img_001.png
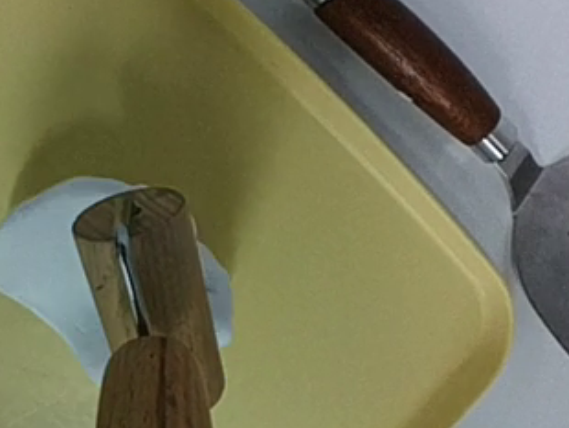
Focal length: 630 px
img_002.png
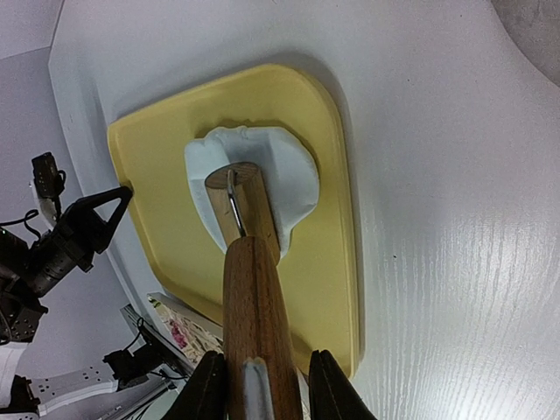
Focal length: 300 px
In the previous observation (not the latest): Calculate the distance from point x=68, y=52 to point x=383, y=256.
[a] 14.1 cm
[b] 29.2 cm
[a] 14.1 cm
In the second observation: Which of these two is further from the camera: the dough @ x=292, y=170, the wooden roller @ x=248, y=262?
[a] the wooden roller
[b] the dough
[b] the dough
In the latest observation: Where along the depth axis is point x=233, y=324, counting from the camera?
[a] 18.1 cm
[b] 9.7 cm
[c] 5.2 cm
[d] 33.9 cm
[b] 9.7 cm
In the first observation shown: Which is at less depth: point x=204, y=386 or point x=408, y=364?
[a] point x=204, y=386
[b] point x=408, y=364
[a] point x=204, y=386
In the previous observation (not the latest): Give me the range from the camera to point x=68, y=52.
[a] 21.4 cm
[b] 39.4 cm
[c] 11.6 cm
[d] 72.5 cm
[a] 21.4 cm
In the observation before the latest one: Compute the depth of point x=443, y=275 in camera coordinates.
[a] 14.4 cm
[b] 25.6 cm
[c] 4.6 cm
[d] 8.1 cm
[b] 25.6 cm
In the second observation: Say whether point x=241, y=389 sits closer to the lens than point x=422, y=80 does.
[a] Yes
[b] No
[a] Yes
